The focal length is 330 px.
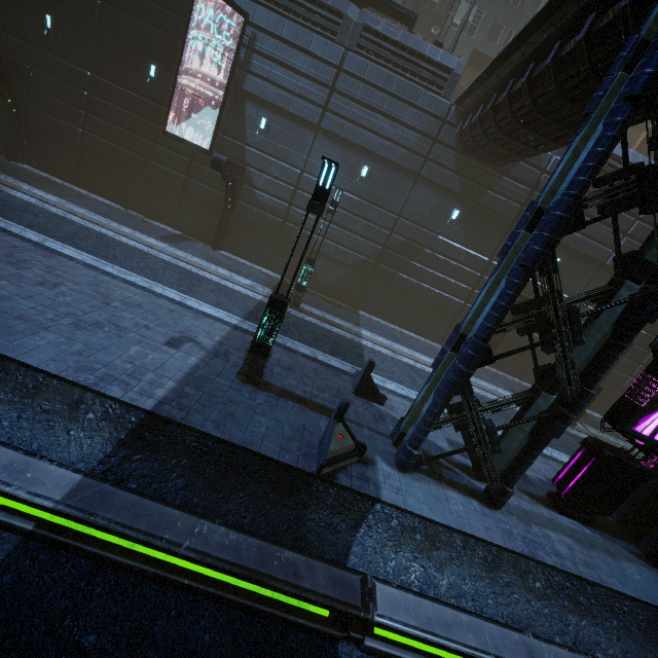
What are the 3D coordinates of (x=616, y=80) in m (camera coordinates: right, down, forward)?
(5.20, -4.50, 5.96)

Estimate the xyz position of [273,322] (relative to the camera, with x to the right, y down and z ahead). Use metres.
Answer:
(-1.40, -0.17, 8.35)

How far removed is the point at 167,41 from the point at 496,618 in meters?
25.4

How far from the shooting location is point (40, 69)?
57.4ft

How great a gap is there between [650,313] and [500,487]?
4962mm

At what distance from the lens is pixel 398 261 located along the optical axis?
771 inches

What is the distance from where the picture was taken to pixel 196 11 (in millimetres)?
16156

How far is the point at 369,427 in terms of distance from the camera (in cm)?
923

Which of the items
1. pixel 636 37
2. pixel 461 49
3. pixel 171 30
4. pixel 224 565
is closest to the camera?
pixel 224 565

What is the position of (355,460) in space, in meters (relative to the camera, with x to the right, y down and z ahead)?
(0.61, 3.06, 7.67)

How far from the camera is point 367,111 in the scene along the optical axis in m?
17.2

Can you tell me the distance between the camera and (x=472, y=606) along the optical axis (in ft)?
21.7

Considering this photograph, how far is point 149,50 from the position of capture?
16969 mm

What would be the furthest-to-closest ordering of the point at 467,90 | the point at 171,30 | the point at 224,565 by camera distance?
1. the point at 171,30
2. the point at 467,90
3. the point at 224,565

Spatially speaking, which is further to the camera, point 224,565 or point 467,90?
point 467,90

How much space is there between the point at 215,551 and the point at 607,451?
966cm

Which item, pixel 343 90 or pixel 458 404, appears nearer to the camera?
pixel 458 404

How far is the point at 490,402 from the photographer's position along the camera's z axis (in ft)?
28.3

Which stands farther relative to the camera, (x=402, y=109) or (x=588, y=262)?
(x=588, y=262)

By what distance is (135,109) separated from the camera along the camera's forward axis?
58.0 feet

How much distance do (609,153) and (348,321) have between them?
1277 cm

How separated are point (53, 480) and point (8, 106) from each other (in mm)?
22294

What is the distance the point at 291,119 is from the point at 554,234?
53.1ft
